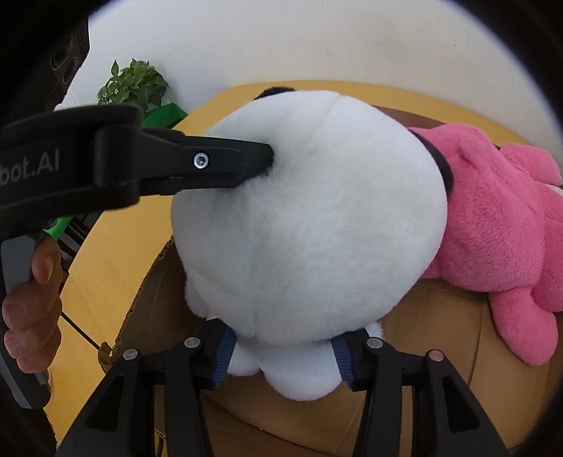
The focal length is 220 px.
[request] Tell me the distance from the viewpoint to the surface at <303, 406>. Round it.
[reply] ~14 cm.
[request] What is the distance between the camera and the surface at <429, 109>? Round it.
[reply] ~38 cm.
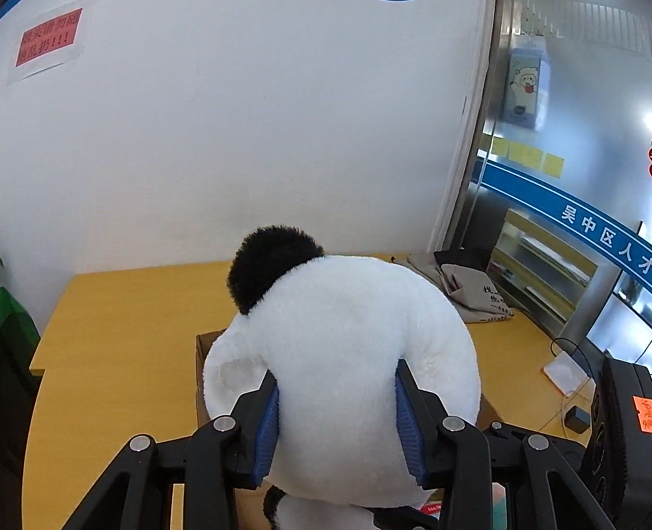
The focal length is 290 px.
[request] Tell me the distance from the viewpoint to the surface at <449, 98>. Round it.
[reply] ~83 cm.
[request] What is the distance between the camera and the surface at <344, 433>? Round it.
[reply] ~8 cm.
